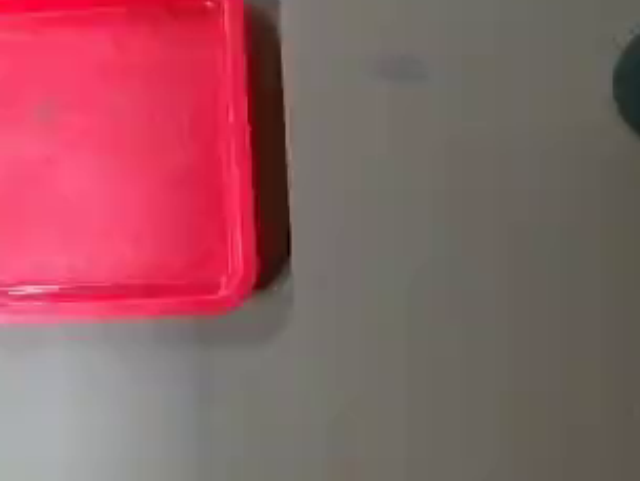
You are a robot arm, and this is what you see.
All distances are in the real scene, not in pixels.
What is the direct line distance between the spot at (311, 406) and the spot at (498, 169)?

237 millimeters.

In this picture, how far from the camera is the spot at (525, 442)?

635 millimeters.

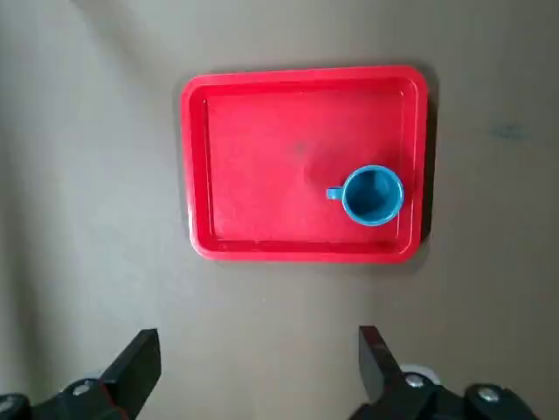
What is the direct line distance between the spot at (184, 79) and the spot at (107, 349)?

483 millimeters.

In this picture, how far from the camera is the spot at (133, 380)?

114 millimeters.

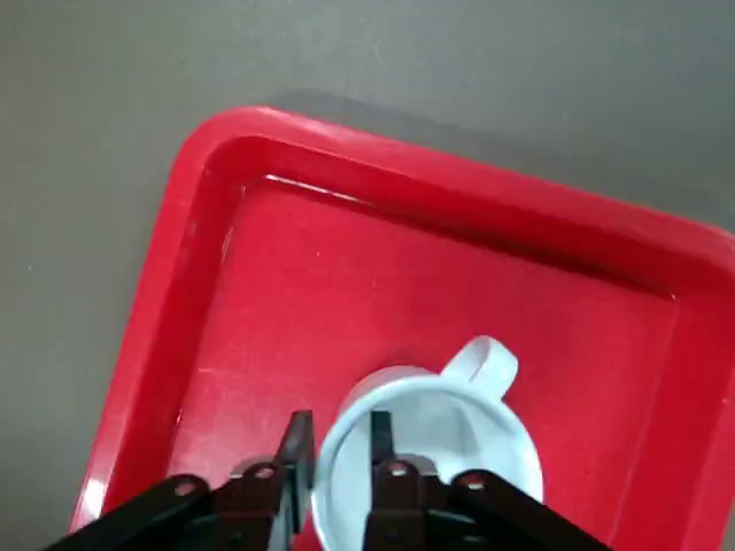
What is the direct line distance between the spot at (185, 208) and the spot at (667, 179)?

226 millimeters.

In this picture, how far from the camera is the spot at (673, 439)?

191 millimeters.

